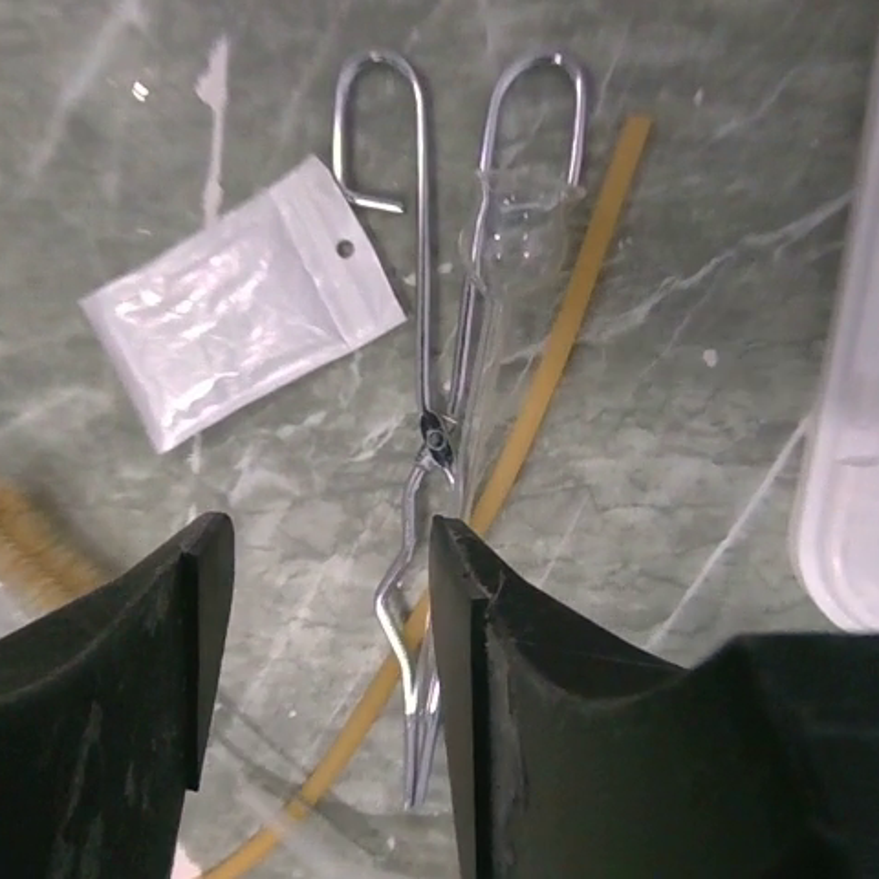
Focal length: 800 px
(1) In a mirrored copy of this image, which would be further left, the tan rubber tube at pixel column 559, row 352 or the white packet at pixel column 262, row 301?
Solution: the tan rubber tube
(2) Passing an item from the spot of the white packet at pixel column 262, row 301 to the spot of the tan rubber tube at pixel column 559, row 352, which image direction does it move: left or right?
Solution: right
